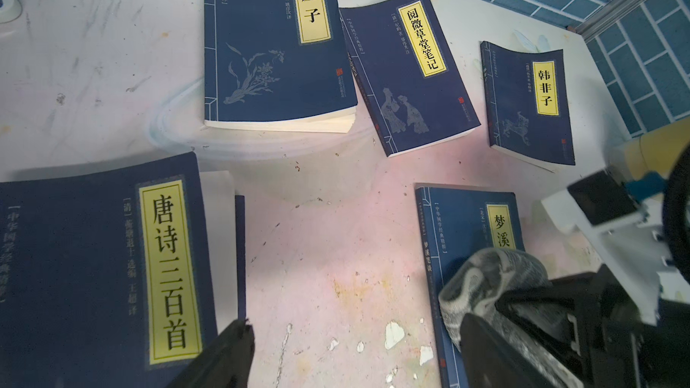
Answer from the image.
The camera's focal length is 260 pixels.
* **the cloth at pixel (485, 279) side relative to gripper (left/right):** right
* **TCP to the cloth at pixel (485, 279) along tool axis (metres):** 0.107
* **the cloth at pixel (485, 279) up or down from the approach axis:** down
